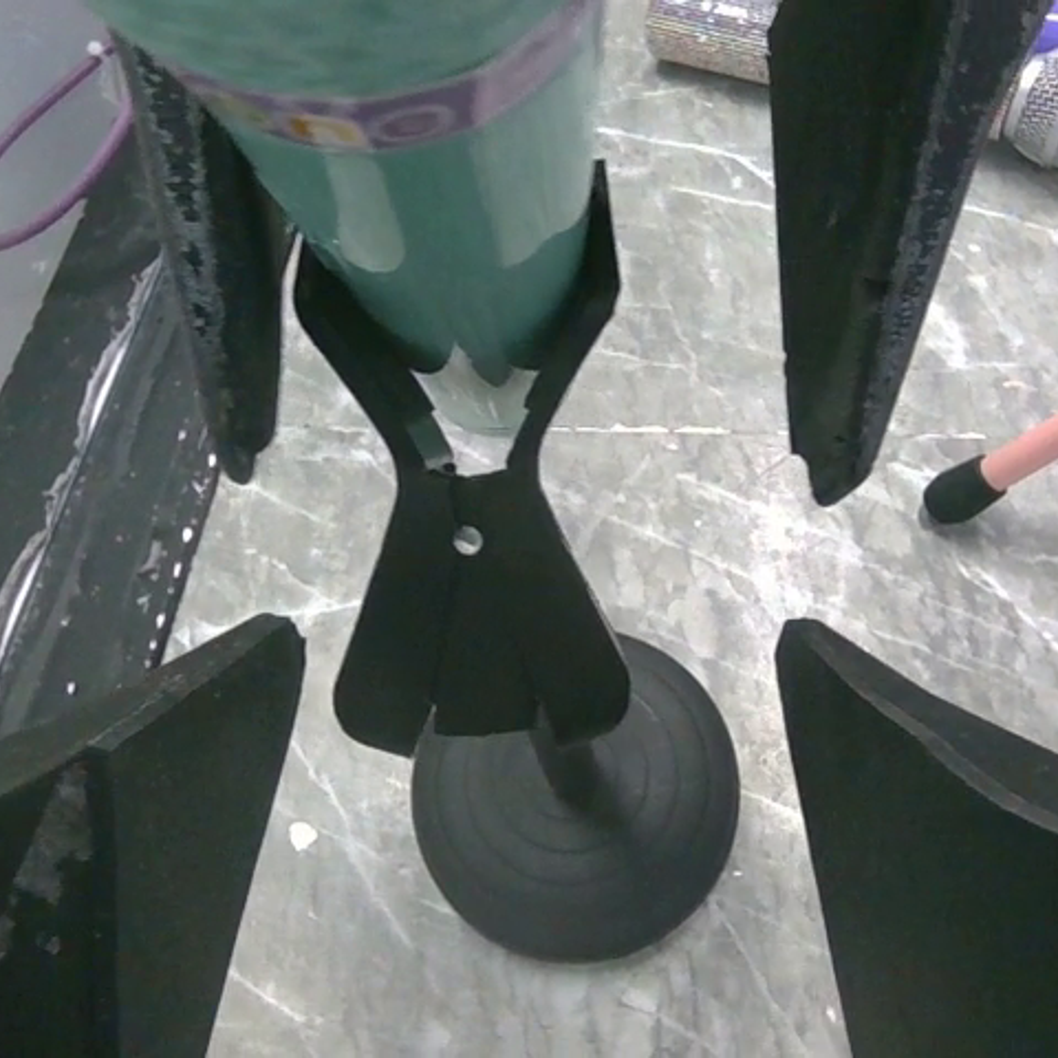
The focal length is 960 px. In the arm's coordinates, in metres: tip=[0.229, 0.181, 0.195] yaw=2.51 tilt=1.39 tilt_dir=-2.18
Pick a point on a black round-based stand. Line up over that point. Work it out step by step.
Black round-based stand: at (574, 838)
Going straight down, the gripper lands at: (621, 863)
Gap right in the picture ≈ -0.016 m
Gap up in the picture ≈ 0.008 m
Picture right, in the arm's axes = (cos(yaw), sin(yaw)) = (cos(2.51), sin(2.51)) = (-0.807, 0.590)
Picture up, in the arm's axes = (-sin(yaw), cos(yaw)) = (-0.590, -0.807)
Move = gap right · picture right + gap up · picture up = -0.016 · (-0.807, 0.590) + 0.008 · (-0.590, -0.807) = (0.008, -0.016) m
Target = tip + move = (0.229, 0.181) + (0.008, -0.016) = (0.237, 0.165) m
Distance to move = √(0.008² + (-0.016)²) = 0.018 m
Lined up before moving (within 0.02 m)? 0.018 < 0.02, so yes
